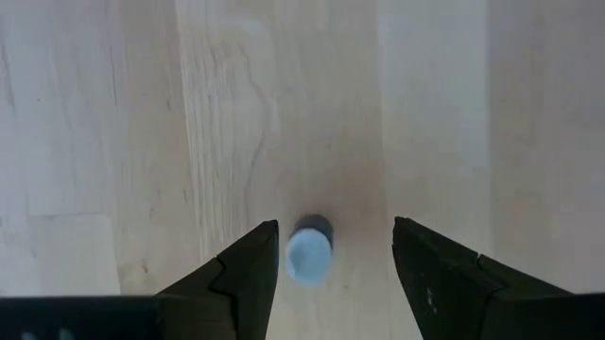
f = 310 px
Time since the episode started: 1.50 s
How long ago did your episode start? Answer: 1.50 s ago
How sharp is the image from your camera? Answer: Soft and slightly blurry
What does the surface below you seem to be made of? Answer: It seems to be made of light-coloured wood.
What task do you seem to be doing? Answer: I seem to be lining up my open gripper to pick up a small upright object.
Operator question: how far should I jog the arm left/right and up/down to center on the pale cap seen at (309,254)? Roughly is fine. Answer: left 1 centimetre, down 1 centimetre
